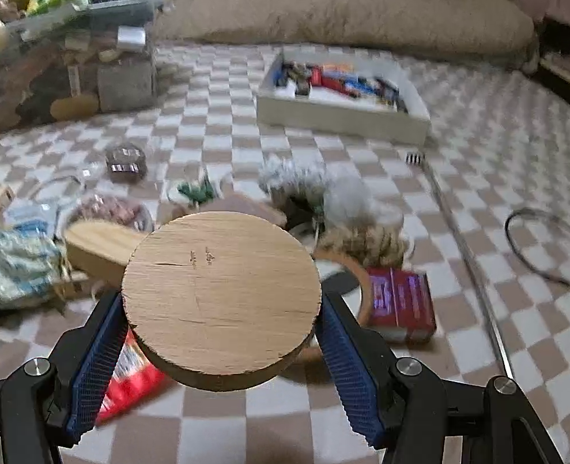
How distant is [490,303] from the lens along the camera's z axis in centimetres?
27.0

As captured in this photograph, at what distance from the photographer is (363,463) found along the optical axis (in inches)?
6.98

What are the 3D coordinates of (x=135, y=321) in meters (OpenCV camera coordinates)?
(-0.044, 0.027, 0.097)

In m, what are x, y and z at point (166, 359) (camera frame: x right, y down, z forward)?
(-0.032, 0.036, 0.091)

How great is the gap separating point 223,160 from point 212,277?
33.8cm

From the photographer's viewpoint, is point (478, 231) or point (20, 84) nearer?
point (478, 231)

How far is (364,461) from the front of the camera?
0.584 feet

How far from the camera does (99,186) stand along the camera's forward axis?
363 mm

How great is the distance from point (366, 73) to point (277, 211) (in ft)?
1.819

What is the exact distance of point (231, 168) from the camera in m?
0.419

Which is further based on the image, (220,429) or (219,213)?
(220,429)

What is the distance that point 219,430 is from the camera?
18.8 cm

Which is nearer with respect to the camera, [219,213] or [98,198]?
[219,213]

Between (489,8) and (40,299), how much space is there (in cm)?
138.5

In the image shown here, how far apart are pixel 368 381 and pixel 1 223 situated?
1.278 feet

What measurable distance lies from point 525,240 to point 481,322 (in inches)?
6.38

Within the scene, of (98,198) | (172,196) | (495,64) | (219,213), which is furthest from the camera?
(495,64)

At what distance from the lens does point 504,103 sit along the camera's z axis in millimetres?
737

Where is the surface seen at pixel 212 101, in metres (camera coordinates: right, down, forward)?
(-0.121, -0.223, 0.574)

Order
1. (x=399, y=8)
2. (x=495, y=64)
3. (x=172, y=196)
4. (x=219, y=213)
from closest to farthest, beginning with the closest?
(x=219, y=213), (x=172, y=196), (x=399, y=8), (x=495, y=64)

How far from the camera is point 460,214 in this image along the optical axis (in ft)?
1.261

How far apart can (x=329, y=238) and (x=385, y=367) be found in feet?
0.718

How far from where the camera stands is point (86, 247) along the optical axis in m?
0.236
